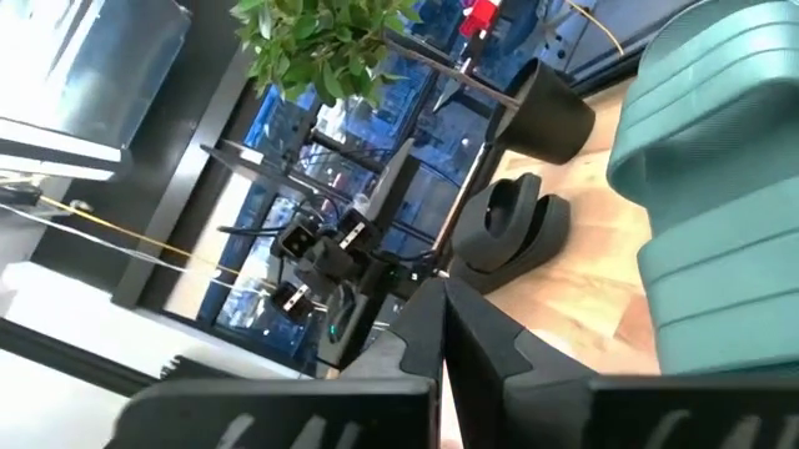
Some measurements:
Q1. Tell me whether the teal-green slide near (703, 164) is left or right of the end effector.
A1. right

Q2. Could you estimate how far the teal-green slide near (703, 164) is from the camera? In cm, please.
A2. 21.5 centimeters

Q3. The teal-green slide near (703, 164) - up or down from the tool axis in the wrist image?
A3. up

